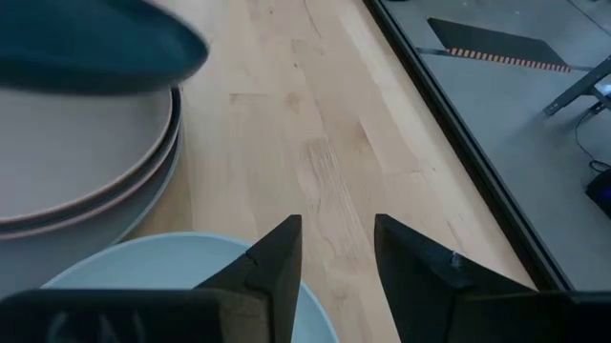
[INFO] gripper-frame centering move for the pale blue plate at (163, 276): left 102 mm; down 76 mm
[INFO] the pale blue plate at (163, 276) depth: 197 mm
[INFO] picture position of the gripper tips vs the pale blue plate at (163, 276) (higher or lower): higher
